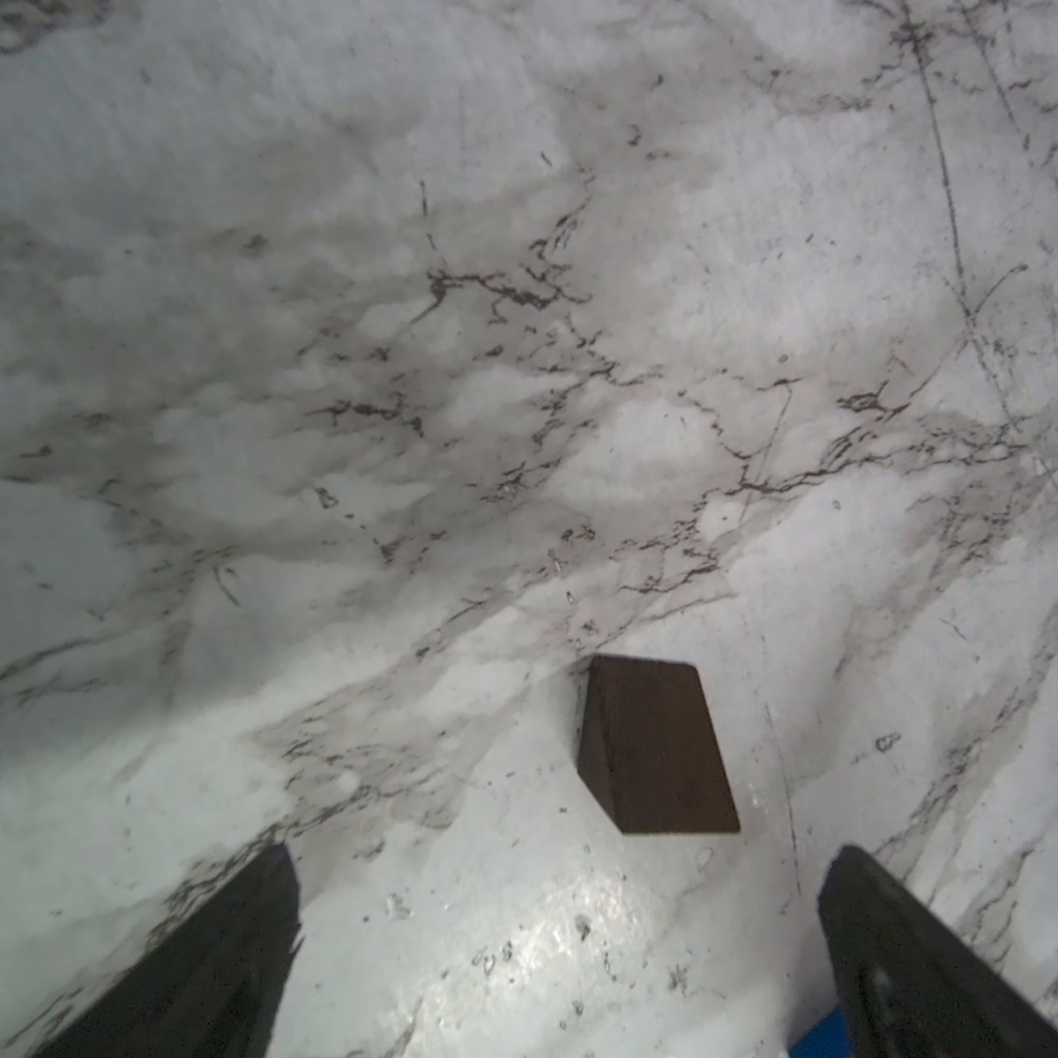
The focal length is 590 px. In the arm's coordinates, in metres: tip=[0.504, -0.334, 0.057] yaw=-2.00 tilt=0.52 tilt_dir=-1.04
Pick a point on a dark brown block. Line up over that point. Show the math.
Dark brown block: pixel (649, 765)
Going straight down, the gripper lands at: (491, 766)
Error right in the picture: about 0.030 m
Error up in the picture: about 0.004 m
Picture right, in the arm's axes = (cos(yaw), sin(yaw)) = (cos(-2.00), sin(-2.00)) = (-0.416, -0.909)
Picture up, in the arm's axes = (-sin(yaw), cos(yaw)) = (0.909, -0.416)
Move = error right * picture right + error up * picture up = 0.030 * (-0.416, -0.909) + 0.004 * (0.909, -0.416) = (-0.009, -0.029) m
New position = tip + move = (0.504, -0.334) + (-0.009, -0.029) = (0.495, -0.363) m
Length of the move = sqrt((-0.009)^2 + (-0.029)^2) = 0.030 m
Lined up already (within 0.02 m)? 0.030 >= 0.02, so no
